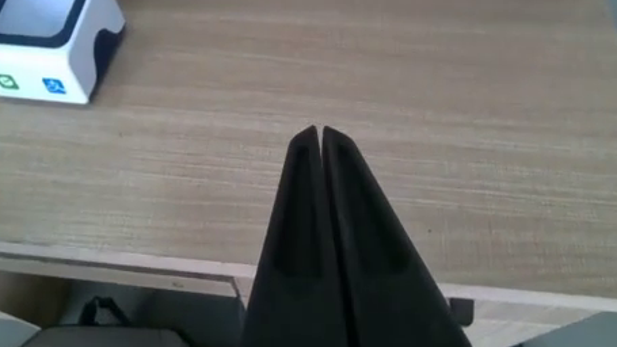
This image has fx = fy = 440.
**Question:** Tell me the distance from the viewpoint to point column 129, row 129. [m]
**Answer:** approximately 0.379 m

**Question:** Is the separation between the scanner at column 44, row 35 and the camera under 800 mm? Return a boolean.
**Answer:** true

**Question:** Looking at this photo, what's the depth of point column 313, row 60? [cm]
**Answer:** approximately 43.3 cm

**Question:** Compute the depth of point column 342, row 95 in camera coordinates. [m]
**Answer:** approximately 0.413 m

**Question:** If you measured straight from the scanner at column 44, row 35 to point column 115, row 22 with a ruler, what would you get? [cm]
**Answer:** approximately 7.9 cm

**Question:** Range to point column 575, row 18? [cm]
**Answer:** approximately 48.6 cm

